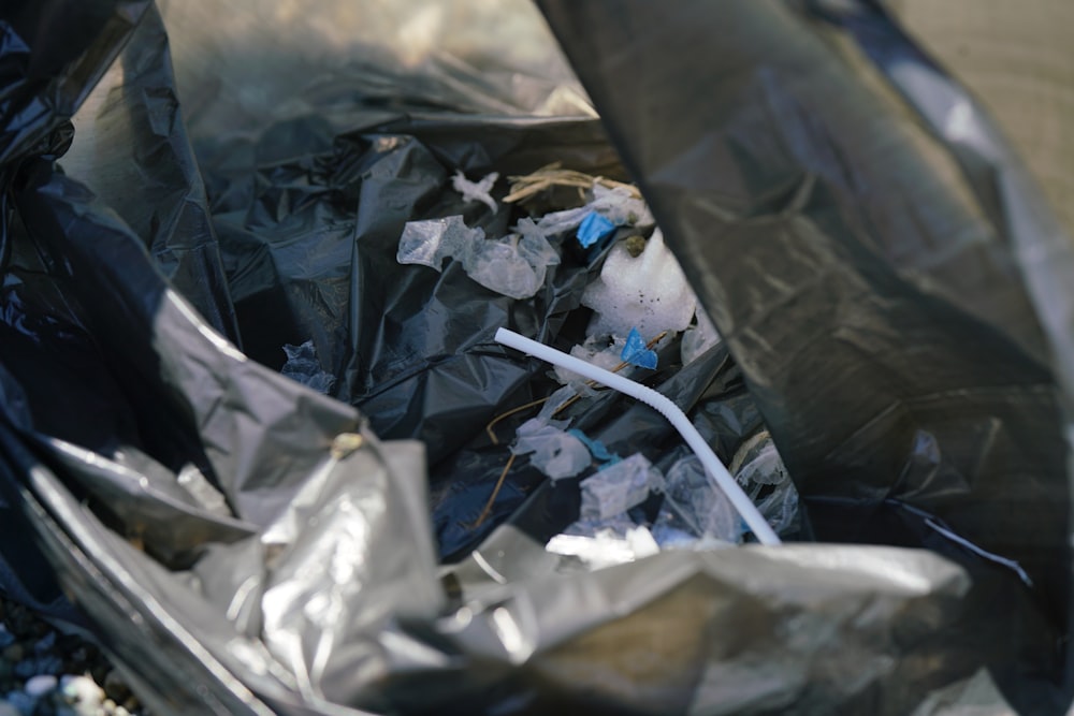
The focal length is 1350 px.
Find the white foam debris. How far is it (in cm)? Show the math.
Location: (640, 292)
Opposite edges: (582, 304), (685, 281)
Size in the image = sqrt((685 - 582)^2 + (304 - 281)^2) = 106 px
True size: about 5.5 cm
Distance = focal length * true size / size in the image = 1350 * 5.5 / 106 = 70.0 cm
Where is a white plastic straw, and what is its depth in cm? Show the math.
Location: (664, 410)
Opposite edges: (501, 329), (778, 537)
Size in the image = sqrt((778 - 501)^2 + (537 - 329)^2) = 346 px
True size: about 16.2 cm
Distance = focal length * true size / size in the image = 1350 * 16.2 / 346 = 63.2 cm
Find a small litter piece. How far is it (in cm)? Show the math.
Location: (481, 253)
Opposite edges: (400, 238), (556, 264)
Size in the image = sqrt((556 - 400)^2 + (264 - 238)^2) = 158 px
True size: about 8.3 cm
Distance = focal length * true size / size in the image = 1350 * 8.3 / 158 = 70.9 cm
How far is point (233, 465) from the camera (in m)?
0.539
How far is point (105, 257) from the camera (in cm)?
56.6
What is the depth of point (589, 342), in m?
0.708
